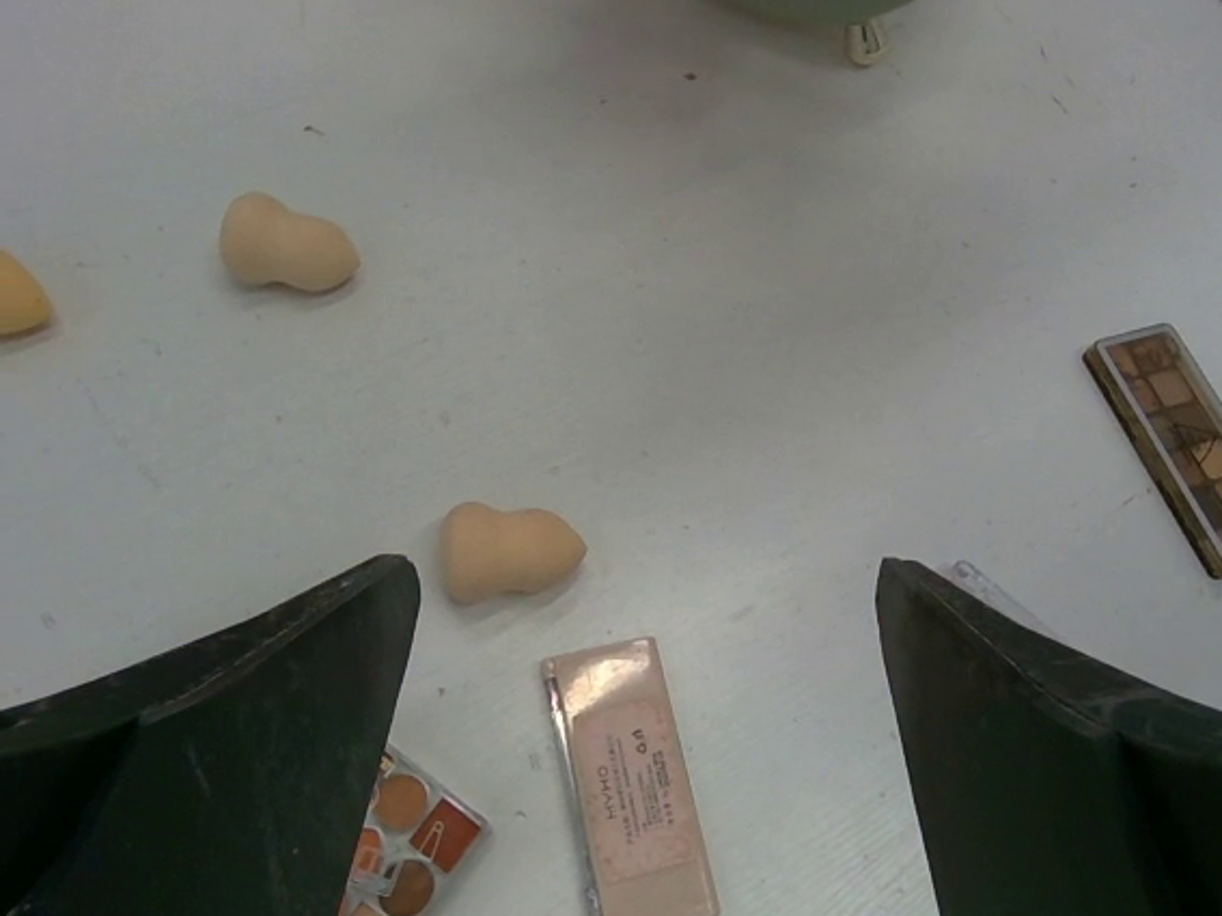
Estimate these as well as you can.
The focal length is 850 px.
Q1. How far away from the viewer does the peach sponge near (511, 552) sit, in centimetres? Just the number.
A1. 32.0

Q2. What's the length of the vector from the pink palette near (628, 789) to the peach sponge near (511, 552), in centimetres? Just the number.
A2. 9.9

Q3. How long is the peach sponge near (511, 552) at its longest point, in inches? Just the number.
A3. 2.2

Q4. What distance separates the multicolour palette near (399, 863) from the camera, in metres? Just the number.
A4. 0.297

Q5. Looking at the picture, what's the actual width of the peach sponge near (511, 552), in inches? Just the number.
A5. 1.3

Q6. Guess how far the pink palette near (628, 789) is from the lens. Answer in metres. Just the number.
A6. 0.314

